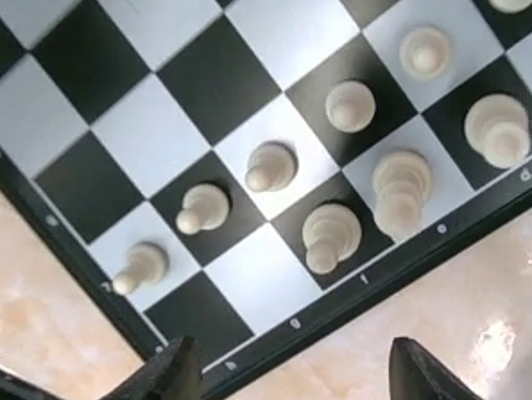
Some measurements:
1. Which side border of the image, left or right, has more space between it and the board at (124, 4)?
right
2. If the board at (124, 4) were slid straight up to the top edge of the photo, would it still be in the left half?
yes
